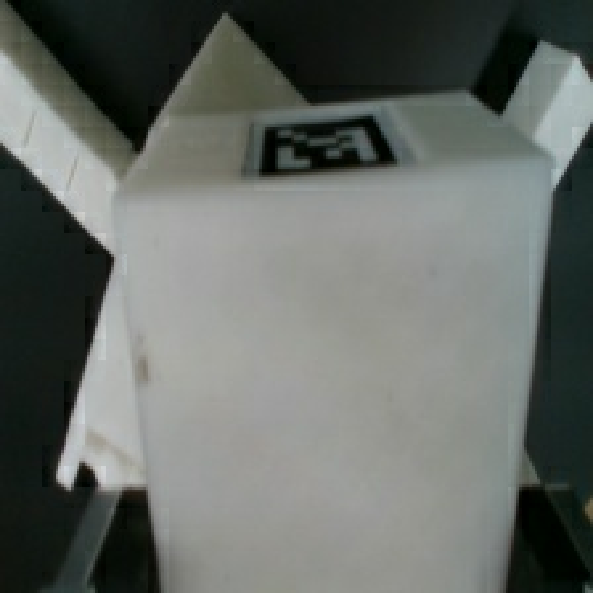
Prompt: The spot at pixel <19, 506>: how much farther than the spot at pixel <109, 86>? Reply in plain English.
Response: Relative to the camera, the spot at pixel <19, 506> is deeper than the spot at pixel <109, 86> by 5.8 cm.

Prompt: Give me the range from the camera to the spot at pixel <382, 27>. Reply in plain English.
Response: Seen from the camera, the spot at pixel <382, 27> lies at a depth of 21.2 cm.

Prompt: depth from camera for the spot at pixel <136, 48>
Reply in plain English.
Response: From the viewpoint of this photo, the spot at pixel <136, 48> is 20.7 cm away.

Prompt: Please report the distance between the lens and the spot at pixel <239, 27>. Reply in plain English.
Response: From where the picture was taken, the spot at pixel <239, 27> is about 19.0 cm away.

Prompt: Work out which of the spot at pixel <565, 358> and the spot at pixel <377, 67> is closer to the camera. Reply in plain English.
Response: Of the spot at pixel <565, 358> and the spot at pixel <377, 67>, the one in front from the camera's view is the spot at pixel <377, 67>.

